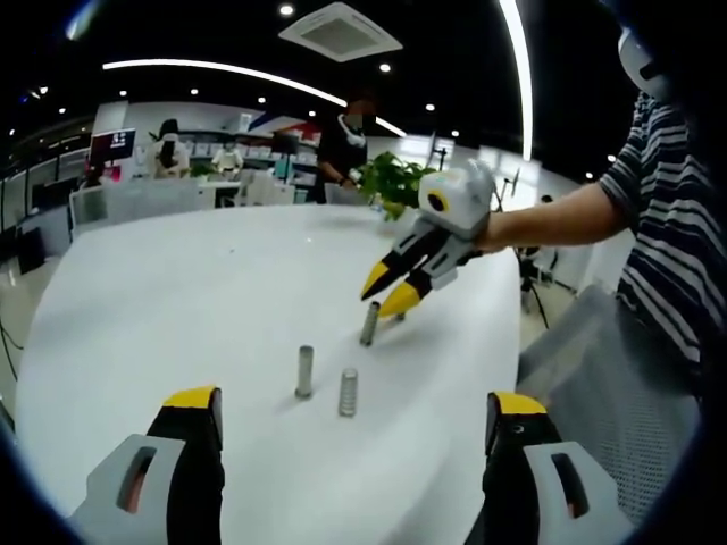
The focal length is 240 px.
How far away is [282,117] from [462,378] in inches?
221.48

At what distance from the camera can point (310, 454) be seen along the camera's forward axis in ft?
0.486

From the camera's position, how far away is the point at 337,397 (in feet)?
0.687

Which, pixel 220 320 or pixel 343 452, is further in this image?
pixel 220 320

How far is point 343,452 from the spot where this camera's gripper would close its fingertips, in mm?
89

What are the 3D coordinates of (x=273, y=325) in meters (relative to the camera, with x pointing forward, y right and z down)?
(0.292, -0.113, 0.057)

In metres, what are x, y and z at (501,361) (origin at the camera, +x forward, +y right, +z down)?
(0.293, 0.205, 0.117)

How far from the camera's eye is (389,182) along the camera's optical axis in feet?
2.852

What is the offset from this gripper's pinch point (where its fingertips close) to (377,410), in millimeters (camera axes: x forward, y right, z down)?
(86, 12, 63)

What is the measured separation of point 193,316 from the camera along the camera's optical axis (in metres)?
0.265

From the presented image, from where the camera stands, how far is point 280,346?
0.847 feet

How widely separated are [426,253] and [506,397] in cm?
22.1

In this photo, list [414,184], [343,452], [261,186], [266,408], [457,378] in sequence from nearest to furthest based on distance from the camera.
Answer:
[343,452] → [266,408] → [457,378] → [414,184] → [261,186]

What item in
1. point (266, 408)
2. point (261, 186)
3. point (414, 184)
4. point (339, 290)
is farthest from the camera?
point (261, 186)

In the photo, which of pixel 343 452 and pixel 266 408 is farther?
pixel 266 408

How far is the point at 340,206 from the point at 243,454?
1487 mm

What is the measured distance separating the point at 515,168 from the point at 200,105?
19.753 ft

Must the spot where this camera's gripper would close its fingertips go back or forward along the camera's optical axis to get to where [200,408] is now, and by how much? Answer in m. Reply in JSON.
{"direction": "back", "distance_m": 0.047}

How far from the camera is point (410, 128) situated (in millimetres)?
4351

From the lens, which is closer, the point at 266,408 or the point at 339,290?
the point at 266,408

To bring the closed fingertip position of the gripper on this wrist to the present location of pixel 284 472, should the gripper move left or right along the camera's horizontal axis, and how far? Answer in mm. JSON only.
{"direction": "left", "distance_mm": 59}

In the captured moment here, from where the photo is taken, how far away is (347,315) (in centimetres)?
34.8

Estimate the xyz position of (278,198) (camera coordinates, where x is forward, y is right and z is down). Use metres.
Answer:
(2.837, -1.052, -1.065)

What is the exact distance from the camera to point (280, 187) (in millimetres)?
2799

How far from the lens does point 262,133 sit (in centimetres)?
394.6

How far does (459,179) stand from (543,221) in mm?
162

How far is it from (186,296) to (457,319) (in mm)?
444
